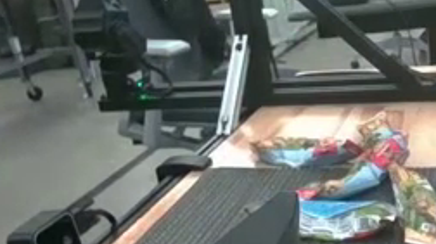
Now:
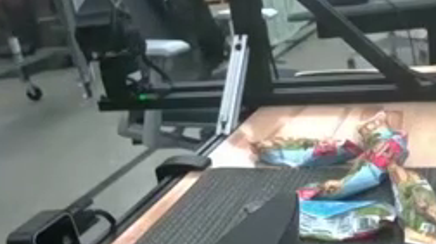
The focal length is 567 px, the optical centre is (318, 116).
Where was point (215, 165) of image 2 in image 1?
[216, 165]
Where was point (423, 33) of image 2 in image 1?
[423, 33]
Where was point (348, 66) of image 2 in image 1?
[350, 66]
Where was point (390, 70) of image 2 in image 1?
[390, 70]
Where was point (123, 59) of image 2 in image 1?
[123, 59]
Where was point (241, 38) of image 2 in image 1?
[241, 38]
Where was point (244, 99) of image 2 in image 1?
[245, 99]
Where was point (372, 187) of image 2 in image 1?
[373, 187]
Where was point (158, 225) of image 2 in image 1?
[159, 225]
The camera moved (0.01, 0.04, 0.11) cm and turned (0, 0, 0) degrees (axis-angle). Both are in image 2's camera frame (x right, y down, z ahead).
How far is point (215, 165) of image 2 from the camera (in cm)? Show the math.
In image 1: (216, 165)
Lens distortion: small
Corrected for the turn = (216, 165) rotated by (0, 0, 0) degrees = (216, 165)
Parallax in x = 216 - 215 = 1 px, too small to triangulate
Depth: about 65.3 cm
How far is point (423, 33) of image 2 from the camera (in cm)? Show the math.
In image 1: (423, 33)
Lens distortion: small
Corrected for the turn = (423, 33) rotated by (0, 0, 0) degrees = (423, 33)
Parallax in x = 423 - 423 = 0 px, too small to triangulate
Depth: about 127.8 cm
